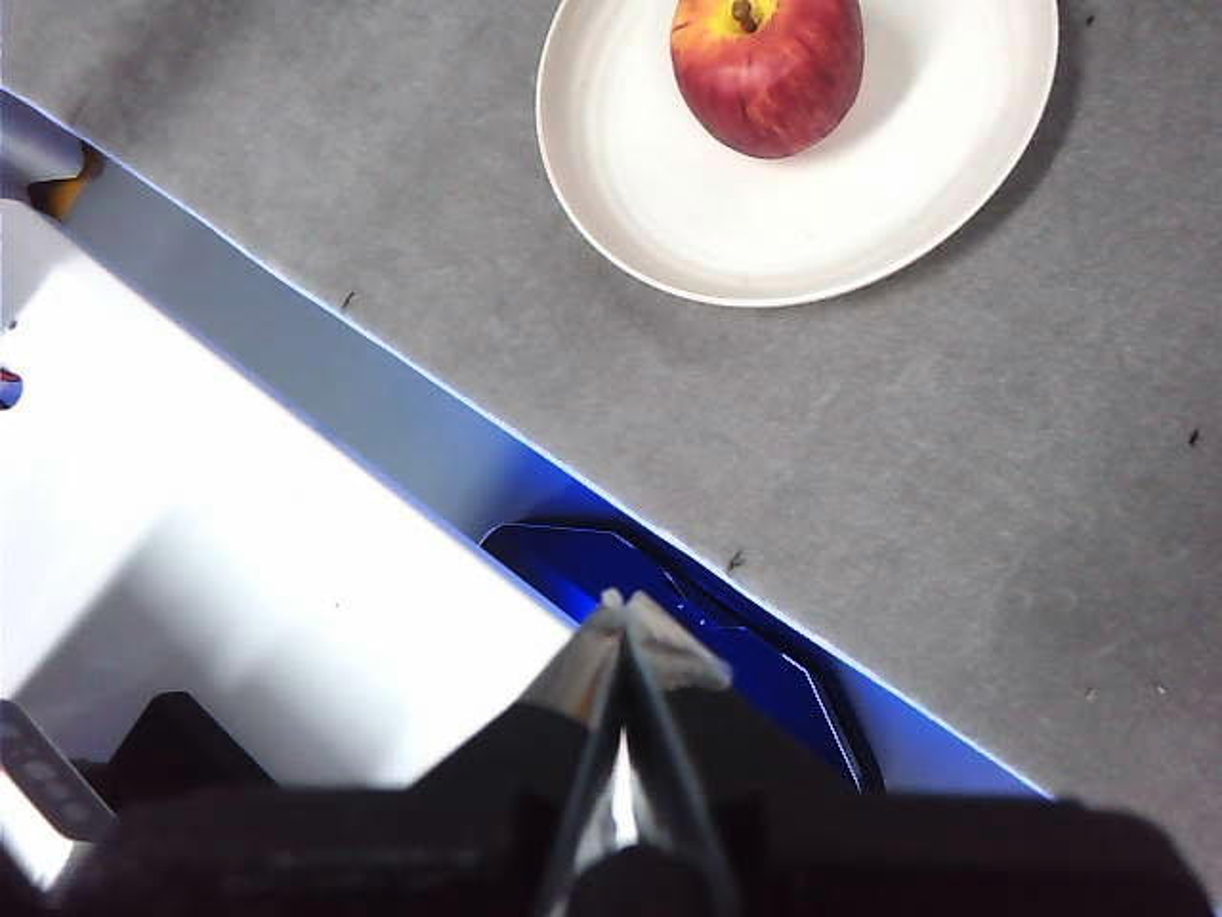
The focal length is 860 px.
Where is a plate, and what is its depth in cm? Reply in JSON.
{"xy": [631, 155], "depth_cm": 37.3}
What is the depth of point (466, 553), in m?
0.365
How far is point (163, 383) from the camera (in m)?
0.425
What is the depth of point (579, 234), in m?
0.378
